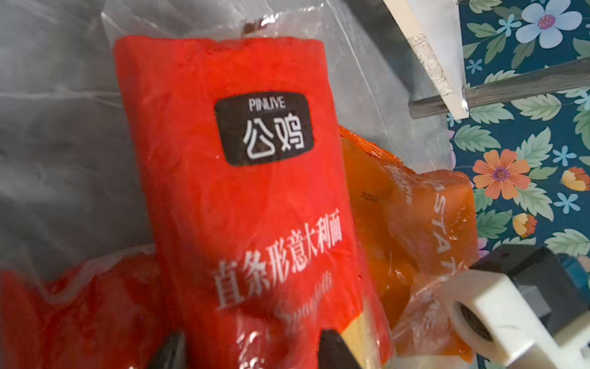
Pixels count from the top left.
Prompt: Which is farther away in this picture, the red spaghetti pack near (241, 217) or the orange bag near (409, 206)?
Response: orange bag

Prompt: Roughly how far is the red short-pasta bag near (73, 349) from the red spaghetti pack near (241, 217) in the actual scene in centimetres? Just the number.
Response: 5.8

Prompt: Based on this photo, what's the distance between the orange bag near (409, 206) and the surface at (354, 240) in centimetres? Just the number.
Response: 13.0

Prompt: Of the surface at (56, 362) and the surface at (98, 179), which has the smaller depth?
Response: surface at (56, 362)

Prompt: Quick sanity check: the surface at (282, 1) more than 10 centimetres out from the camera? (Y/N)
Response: Y

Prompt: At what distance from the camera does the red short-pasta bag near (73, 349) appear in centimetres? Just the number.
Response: 9.3

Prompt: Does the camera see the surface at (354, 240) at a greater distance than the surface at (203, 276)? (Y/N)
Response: Y

